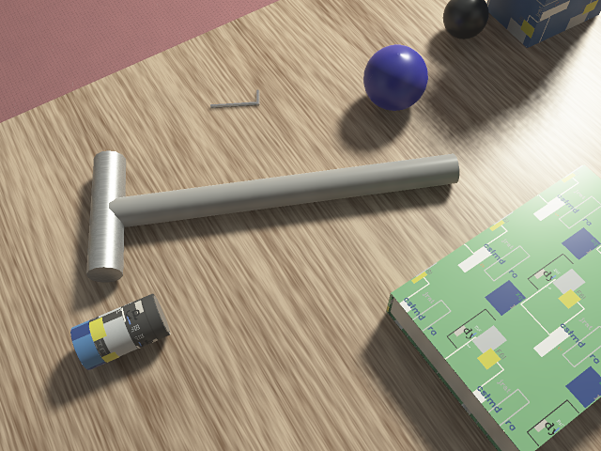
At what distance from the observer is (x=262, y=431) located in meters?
0.390

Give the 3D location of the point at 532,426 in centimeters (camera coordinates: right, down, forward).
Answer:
(14.3, 12.3, 35.1)

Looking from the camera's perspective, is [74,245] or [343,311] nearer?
[343,311]

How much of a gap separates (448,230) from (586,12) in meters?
0.285

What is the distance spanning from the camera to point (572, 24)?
1.853ft

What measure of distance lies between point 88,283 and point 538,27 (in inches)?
18.25

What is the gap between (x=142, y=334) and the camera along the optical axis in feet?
1.315

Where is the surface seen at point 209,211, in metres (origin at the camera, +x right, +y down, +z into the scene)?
(-0.073, -0.011, 0.461)

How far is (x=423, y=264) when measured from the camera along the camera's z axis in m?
0.447

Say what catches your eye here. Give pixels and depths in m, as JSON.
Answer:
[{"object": "hammer", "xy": [235, 198], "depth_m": 0.457}]

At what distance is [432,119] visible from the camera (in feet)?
1.701

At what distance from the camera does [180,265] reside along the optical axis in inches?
17.94

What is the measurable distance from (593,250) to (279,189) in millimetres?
237

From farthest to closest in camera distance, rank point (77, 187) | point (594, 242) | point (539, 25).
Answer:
1. point (539, 25)
2. point (77, 187)
3. point (594, 242)

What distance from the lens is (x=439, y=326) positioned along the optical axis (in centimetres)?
38.5

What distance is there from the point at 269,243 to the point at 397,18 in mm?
288

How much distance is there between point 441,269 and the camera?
406 millimetres

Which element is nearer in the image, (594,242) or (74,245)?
(594,242)
